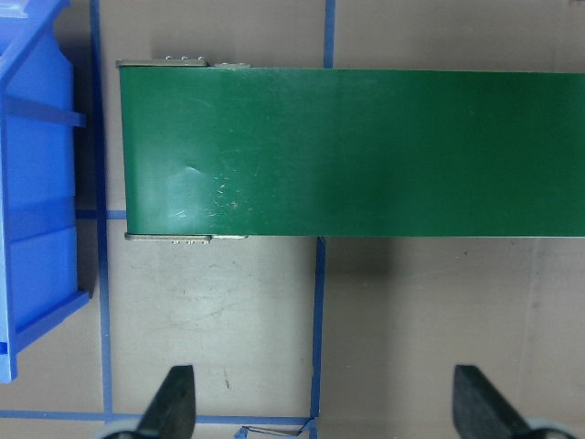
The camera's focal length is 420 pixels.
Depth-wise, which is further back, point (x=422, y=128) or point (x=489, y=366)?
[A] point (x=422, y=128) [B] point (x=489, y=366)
[B] point (x=489, y=366)
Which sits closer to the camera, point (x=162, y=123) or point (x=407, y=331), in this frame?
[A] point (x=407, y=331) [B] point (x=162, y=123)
[B] point (x=162, y=123)
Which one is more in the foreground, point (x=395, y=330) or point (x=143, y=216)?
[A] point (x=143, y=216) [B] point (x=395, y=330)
[A] point (x=143, y=216)
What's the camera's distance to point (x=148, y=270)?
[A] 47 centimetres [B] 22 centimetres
[A] 47 centimetres
